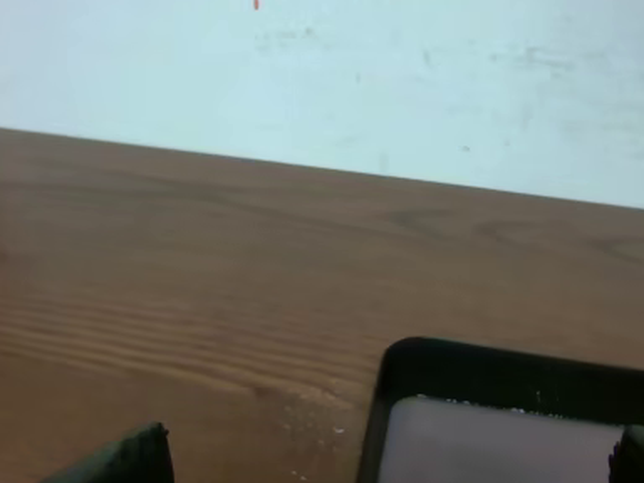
Along the tool axis, the black tray at [431, 368] sits beyond the tool tip by eighteen centimetres.
Relative to the jaws, the side-to-side position of the black tray at [431, 368] is two centimetres right.
